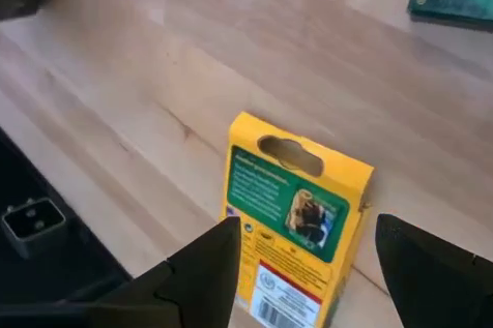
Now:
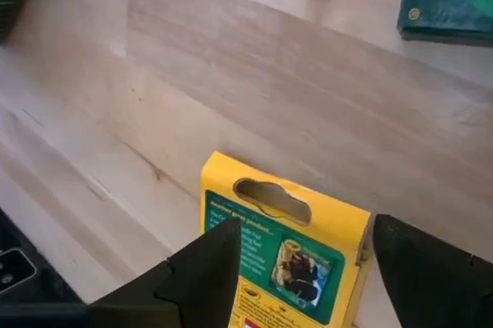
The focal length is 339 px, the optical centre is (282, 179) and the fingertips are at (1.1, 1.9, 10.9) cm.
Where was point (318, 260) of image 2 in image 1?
[327, 207]
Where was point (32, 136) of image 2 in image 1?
[68, 95]
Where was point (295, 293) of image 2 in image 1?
[305, 236]
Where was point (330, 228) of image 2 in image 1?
[339, 180]
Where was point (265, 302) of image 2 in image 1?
[278, 244]
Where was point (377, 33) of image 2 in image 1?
[390, 14]
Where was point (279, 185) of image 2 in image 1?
[297, 142]
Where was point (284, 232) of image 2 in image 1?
[299, 182]
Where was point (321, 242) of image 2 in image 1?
[330, 191]
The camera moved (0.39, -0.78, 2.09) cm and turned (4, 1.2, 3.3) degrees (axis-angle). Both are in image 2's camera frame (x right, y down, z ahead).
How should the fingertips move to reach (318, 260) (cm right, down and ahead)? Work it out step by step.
Same point in image 1: (327, 207)
Lens distortion: small
Corrected for the turn = (327, 207) rotated by (-4, -1.2, -3.3) degrees = (322, 228)
Parallax in y = 228 - 260 = -32 px
Pixels from centre = 228 - 179 = 49 px
Depth = (focal length · move down - pixels from centre · move ahead) / parallax = (339 · (-0.78) - 49 · 2.09) / (-32) = (-264.42 - 102.41) / (-32) = -366.83 / (-32) = 11.5 cm
Right of the camera = (x - centre x) · depth / focal length = (318 - 282) · 11.5 / 339 = 1.2 cm
Down from the camera = (y - centre y) · depth / focal length = (260 - 179) · 11.5 / 339 = 2.7 cm
Offset = (right, down, depth) - fingertips = (1.2, 2.7, 11.5) - (1.1, 1.9, 10.9) = (0.1, 0.8, 0.6) cm
Between the fingers? yes
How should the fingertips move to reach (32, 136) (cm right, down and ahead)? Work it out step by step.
Same point in image 1: (68, 95)
Lens distortion: small
Corrected for the turn = (68, 95) rotated by (-4, -1.2, -3.3) degrees = (57, 131)
Parallax in x = 57 - 32 = 25 px
Pixels from centre = 57 - 282 = -225 px
Depth = (focal length · move right - pixels from centre · move ahead) / parallax = (339 · 0.39 - (-225) · 2.09) / 25 = (132.21 - (-470.25)) / 25 = 602.46 / 25 = 24.1 cm
Right of the camera ≈ -18.1 cm
Down from the camera ≈ -3.1 cm
Offset = (right, down, depth) - fingertips = (-18.1, -3.1, 24.1) - (1.1, 1.9, 10.9) = (-19.2, -5.0, 13.2) cm
Between the fingers? no
